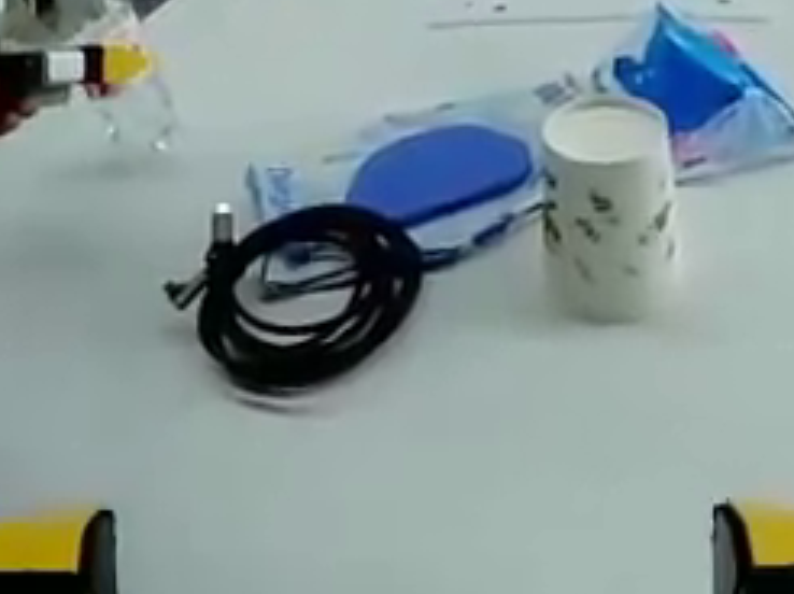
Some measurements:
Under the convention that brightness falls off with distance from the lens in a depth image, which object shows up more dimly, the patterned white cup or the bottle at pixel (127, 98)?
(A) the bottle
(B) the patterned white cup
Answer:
(A) the bottle
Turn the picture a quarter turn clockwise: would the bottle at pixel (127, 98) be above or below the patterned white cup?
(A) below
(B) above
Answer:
(B) above
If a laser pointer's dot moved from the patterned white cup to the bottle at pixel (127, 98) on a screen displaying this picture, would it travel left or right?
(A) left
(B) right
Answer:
(A) left
